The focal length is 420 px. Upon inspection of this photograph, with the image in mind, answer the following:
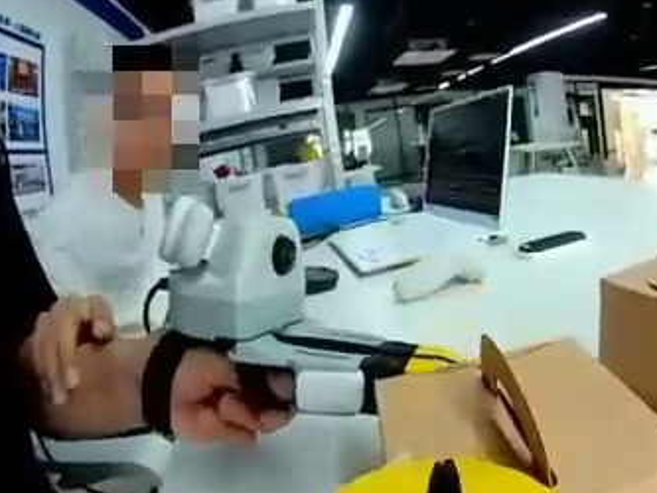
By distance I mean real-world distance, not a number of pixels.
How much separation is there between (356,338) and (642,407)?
0.162m

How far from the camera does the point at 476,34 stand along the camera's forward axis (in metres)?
4.596

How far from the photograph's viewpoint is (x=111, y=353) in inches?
9.67

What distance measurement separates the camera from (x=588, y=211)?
2.401 feet

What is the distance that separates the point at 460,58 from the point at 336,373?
5.874 metres

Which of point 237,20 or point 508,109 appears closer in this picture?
point 508,109

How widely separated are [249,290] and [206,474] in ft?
0.472

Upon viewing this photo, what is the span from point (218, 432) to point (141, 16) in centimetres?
408.5

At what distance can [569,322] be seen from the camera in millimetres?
336

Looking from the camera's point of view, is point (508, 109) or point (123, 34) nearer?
point (508, 109)

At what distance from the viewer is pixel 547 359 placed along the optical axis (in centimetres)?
14.8

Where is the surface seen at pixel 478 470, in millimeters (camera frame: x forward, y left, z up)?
(90, -35, -58)

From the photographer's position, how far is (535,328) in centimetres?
34.3

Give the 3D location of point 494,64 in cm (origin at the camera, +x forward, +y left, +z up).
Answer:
(505.3, -215.1, 258.5)

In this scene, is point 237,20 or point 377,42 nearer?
point 237,20

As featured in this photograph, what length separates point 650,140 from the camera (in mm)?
3914

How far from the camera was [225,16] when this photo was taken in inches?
76.85
